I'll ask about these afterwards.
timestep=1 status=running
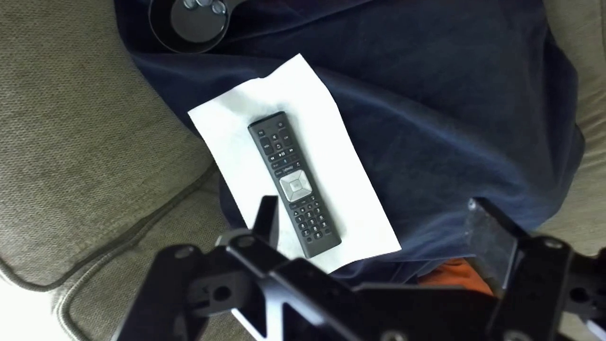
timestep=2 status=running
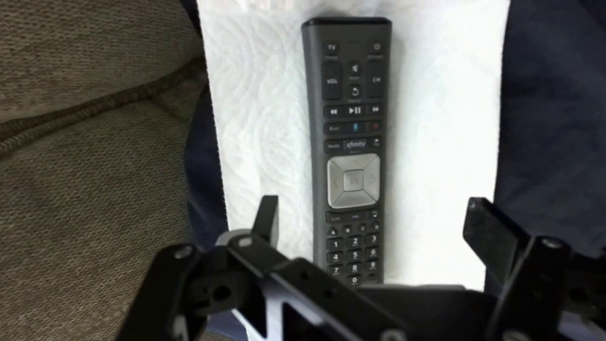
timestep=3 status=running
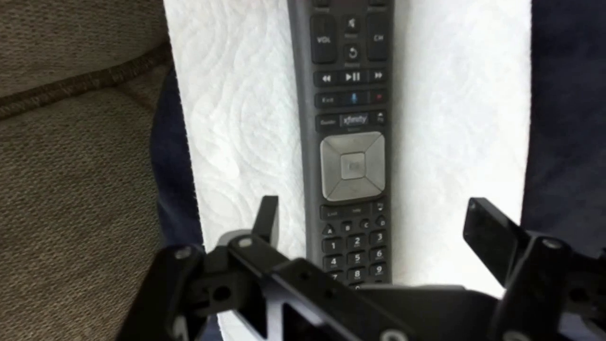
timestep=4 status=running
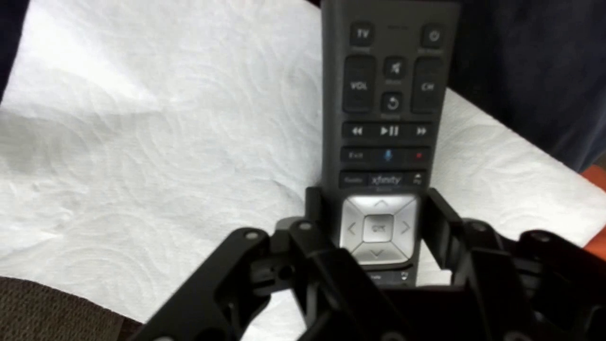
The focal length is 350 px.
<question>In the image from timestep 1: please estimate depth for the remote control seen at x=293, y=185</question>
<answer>Roughly 44.2 cm from the viewpoint.</answer>
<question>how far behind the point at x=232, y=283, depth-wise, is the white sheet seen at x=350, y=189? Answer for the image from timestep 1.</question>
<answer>Around 33.4 cm, I think.</answer>
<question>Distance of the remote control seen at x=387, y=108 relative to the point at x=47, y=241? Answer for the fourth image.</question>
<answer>Looks like 16.2 cm.</answer>
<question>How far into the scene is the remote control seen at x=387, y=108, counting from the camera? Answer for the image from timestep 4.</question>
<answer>It's about 14.2 cm away.</answer>
